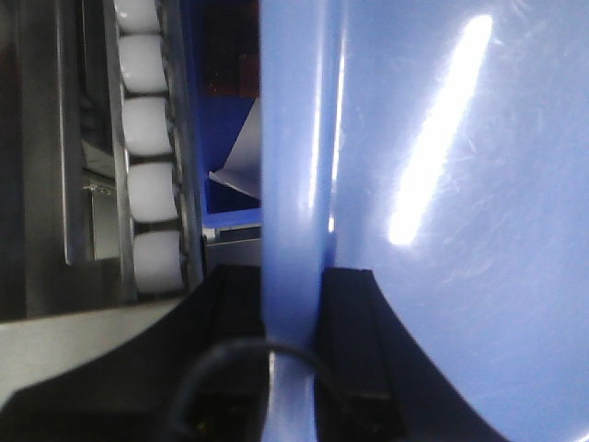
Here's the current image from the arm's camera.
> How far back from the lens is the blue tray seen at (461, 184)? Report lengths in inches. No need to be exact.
6
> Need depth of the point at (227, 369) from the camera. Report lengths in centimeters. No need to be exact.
7
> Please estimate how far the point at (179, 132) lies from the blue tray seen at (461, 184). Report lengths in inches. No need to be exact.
6
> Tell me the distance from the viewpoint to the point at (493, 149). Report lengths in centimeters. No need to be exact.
15
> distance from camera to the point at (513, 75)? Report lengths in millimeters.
144
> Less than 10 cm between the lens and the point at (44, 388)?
yes
